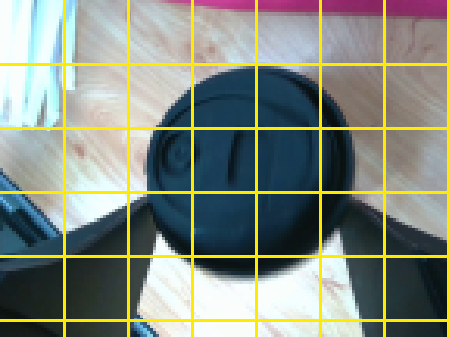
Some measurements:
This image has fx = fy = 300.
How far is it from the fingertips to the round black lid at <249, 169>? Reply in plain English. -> The round black lid at <249, 169> is located 0.041m from the end effector's fingertips.
